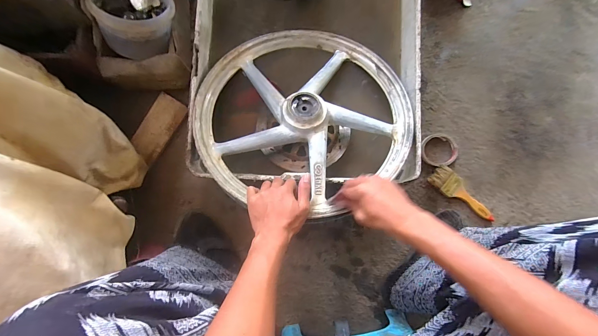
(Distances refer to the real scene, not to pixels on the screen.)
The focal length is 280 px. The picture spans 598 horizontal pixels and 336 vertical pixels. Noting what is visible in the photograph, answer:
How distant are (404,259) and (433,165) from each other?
23.9cm

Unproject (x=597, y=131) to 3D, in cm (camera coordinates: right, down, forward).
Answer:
(78.0, -9.5, 71.8)

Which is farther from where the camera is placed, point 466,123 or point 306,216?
point 466,123

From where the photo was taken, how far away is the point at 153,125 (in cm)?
68.4

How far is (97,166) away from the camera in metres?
0.574

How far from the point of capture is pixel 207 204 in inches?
26.39

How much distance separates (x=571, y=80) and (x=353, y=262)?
75.7 centimetres

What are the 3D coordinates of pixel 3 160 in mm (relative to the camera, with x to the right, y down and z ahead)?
(-396, -10, 380)

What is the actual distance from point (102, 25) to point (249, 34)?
32.1 centimetres

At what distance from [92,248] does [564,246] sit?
2.274 ft

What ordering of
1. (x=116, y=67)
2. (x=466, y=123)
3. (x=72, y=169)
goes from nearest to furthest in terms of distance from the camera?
(x=72, y=169)
(x=116, y=67)
(x=466, y=123)

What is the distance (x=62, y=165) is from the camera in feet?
1.663

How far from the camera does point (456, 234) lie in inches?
13.99

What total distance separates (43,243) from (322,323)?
0.548 m

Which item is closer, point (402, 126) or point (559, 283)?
point (559, 283)

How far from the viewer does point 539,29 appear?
2.459 feet

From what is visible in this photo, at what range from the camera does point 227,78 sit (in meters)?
0.624

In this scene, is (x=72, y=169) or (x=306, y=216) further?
(x=72, y=169)

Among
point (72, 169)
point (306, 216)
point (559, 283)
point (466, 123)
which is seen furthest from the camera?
point (466, 123)

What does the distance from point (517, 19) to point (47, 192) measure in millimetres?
1126

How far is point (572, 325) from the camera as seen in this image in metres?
0.252

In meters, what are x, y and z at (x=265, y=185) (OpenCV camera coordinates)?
(-0.061, 0.032, 0.511)

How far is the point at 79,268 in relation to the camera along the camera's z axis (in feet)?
1.371
